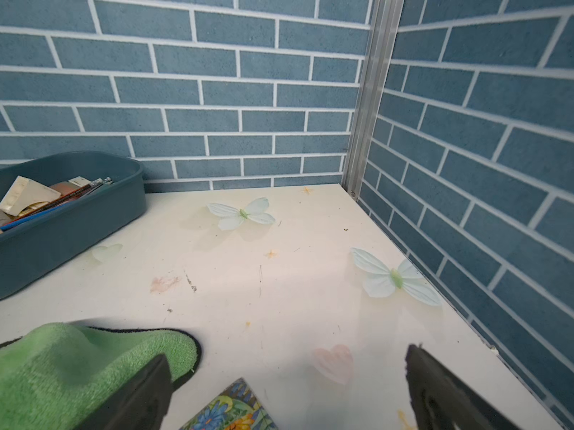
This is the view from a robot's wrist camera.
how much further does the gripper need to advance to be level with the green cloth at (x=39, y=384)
roughly 0.032 m
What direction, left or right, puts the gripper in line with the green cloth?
left
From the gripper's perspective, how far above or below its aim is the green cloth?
down by 0.069 m
